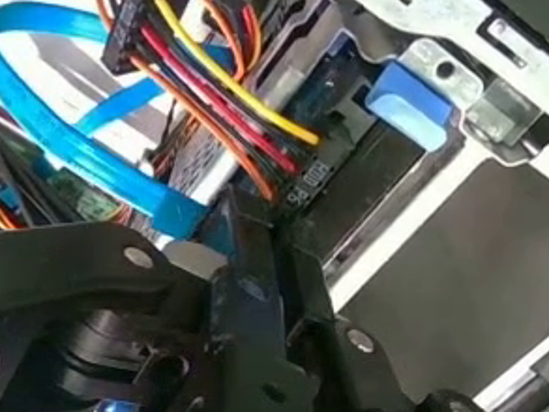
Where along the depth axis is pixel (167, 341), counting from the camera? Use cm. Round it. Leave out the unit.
11
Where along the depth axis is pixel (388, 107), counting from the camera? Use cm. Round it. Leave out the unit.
15
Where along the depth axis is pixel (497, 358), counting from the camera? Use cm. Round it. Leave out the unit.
18
